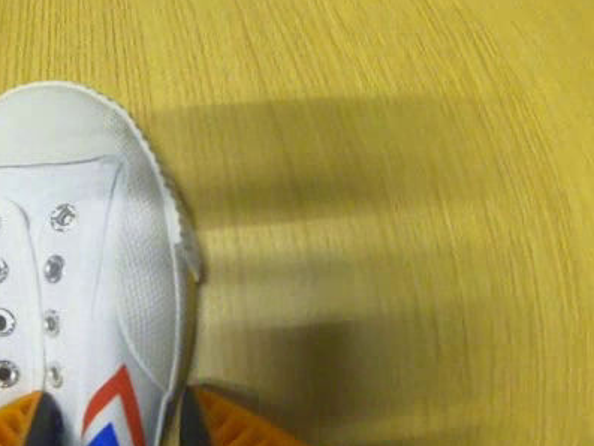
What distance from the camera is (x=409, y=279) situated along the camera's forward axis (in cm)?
19.2

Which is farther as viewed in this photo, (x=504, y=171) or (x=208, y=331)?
(x=504, y=171)

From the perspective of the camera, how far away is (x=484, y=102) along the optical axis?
0.709 feet

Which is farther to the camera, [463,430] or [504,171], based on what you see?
[504,171]

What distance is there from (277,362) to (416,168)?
10.5cm

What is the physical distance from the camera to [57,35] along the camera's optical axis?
0.207m

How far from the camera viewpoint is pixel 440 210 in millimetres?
201

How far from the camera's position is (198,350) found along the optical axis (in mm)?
177

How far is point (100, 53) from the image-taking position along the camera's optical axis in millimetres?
206

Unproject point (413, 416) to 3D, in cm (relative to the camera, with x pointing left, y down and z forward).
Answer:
(-5.3, 8.5, 18.0)

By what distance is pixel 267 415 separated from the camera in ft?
0.569

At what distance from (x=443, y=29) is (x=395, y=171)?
0.312ft

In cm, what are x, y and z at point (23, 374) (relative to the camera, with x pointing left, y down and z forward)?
(7.9, 5.5, 12.6)

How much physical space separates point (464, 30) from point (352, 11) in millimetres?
61

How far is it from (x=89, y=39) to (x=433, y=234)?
18.8 centimetres

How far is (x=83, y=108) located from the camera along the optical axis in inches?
6.19
